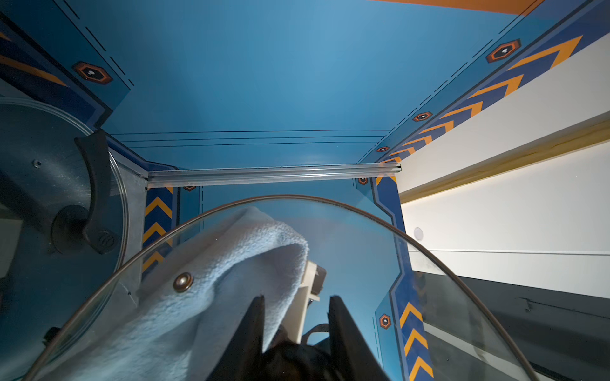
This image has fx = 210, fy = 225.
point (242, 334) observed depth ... 2.8 inches
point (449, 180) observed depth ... 78.5 inches
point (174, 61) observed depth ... 12.9 inches
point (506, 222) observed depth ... 63.6 inches
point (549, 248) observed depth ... 55.4 inches
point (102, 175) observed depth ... 10.2 inches
